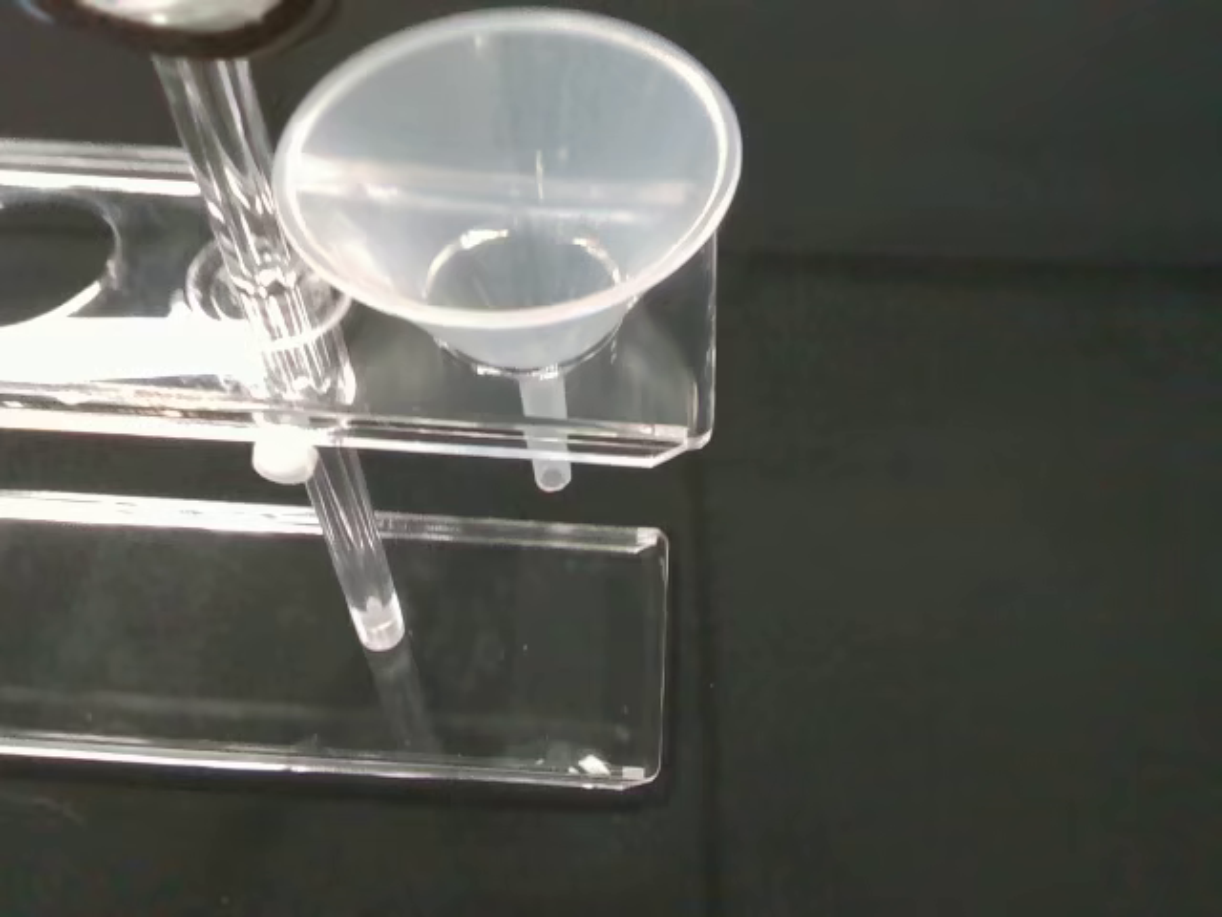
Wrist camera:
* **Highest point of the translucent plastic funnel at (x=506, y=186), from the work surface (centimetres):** 22.3
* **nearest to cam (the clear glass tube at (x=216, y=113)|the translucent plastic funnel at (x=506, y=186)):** clear glass tube
